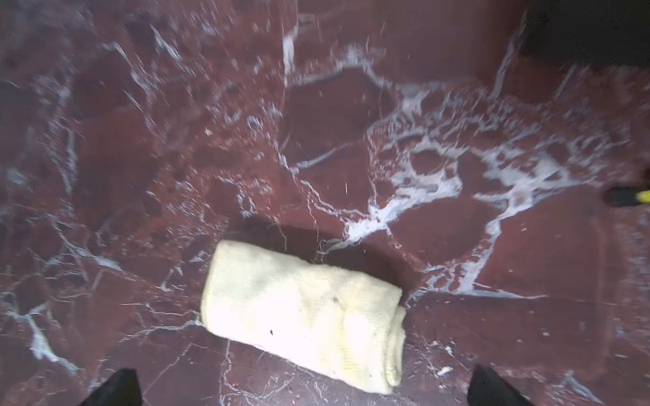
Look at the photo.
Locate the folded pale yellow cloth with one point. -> column 303, row 314
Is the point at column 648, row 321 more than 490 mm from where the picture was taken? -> Nope
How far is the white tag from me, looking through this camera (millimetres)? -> I can't spot any white tag.
